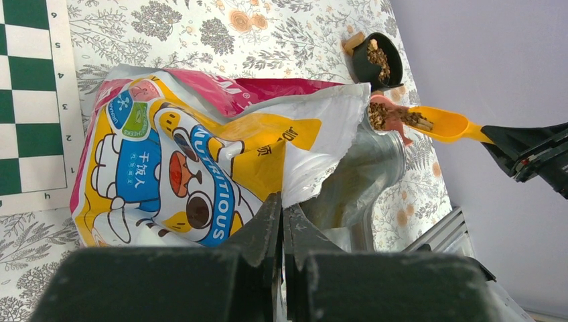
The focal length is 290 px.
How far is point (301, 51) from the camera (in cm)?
56.1
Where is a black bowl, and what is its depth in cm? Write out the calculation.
Pixel: (368, 70)
Opposite edges: (368, 35), (384, 90)
Size in pixels = sqrt((384 - 368)^2 + (90 - 35)^2) = 57 px
True size: about 12.1 cm
Distance from the camera = focal length * true size / size in pixels = 290 * 12.1 / 57 = 61.6 cm
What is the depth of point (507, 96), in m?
0.669
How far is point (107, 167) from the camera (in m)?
0.217
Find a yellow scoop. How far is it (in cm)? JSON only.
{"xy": [454, 127], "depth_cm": 52.5}
